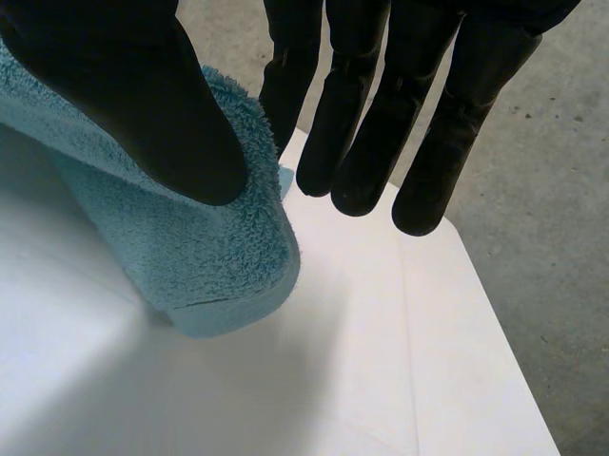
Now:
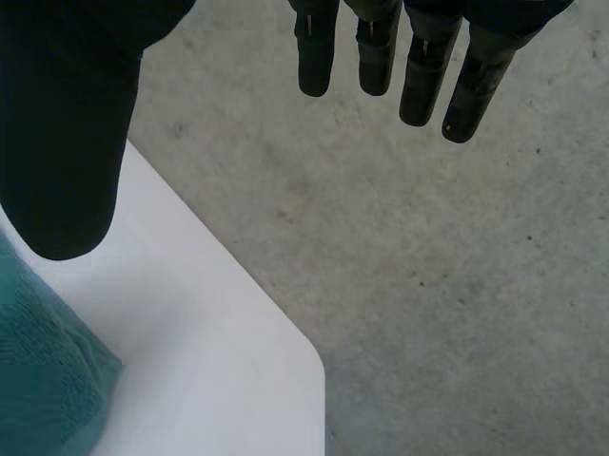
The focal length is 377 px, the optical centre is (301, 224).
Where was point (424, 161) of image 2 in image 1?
out of view
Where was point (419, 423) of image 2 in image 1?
[567, 257]
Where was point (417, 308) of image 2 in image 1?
[531, 142]
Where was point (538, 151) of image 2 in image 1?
out of view
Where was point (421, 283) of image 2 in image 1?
[527, 116]
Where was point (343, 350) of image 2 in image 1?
[468, 207]
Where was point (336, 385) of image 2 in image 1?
[471, 243]
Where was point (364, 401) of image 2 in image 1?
[504, 250]
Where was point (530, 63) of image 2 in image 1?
out of view
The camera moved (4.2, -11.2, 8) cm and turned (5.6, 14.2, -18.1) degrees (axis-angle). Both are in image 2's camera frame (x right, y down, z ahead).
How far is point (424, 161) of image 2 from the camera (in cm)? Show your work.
In image 1: out of view, so can't triangulate
Depth ≈ 56.2 cm
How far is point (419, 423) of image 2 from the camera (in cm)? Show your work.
In image 1: (567, 257)
Lens distortion: small
With the camera's turn undone = (567, 257) rotated by (-5.6, -14.2, 18.1) degrees = (426, 347)
Parallax in y = 347 − 423 = -76 px
Pixels from centre = 347 − 224 = 123 px
Depth = (focal length × move down − pixels from centre × move ahead) ÷ parallax = (377 × (-11.2) − 123 × 8) ÷ (-76) = (-4222.4 − 984) ÷ (-76) = -5206.4 ÷ (-76) = 68.5 cm
